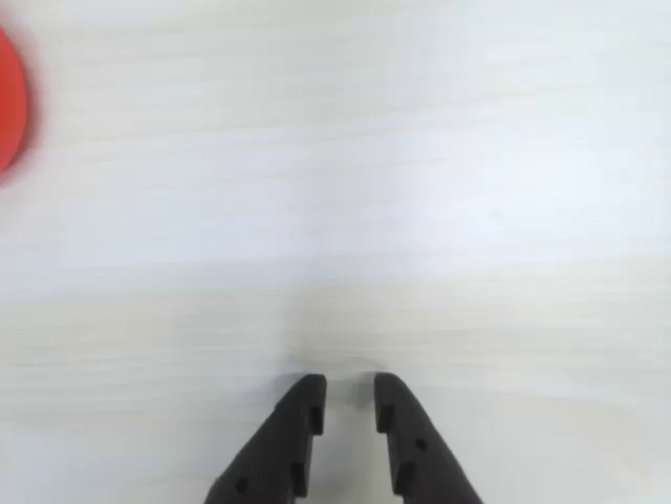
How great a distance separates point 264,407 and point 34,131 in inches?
5.39

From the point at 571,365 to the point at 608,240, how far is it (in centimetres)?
4.4

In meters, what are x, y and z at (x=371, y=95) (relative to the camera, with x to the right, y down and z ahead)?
(0.023, -0.064, 0.128)

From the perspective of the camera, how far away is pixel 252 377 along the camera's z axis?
133mm

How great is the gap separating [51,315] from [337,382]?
4.37 inches

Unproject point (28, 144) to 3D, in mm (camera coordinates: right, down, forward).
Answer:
(-107, -50, 140)

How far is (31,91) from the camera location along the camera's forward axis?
0.453 ft

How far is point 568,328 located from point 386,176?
81 mm

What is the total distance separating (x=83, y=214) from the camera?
5.43 inches

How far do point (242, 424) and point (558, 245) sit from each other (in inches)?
5.03

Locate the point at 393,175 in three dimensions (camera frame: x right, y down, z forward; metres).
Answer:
(0.031, -0.035, 0.128)

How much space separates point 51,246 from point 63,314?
0.026m

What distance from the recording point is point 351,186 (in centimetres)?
12.9

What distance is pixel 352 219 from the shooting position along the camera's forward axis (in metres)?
0.130

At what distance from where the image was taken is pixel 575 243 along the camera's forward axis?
4.88 inches

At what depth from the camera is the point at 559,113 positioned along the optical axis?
0.405 feet

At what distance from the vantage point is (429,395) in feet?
0.424

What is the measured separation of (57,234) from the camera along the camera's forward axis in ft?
0.456
